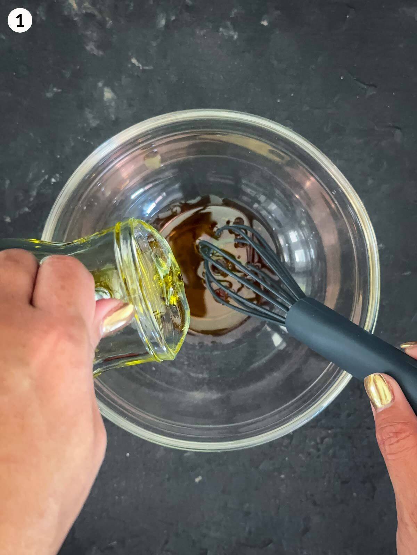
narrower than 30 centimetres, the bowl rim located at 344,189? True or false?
True.
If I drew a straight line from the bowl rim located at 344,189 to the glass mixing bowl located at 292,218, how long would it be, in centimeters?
4.6 centimetres.
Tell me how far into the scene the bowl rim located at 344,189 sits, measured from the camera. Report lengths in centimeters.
45.4 centimetres.
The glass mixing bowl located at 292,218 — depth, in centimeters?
48.5 centimetres.
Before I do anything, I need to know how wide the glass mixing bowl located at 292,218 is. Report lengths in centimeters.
22.1 centimetres.
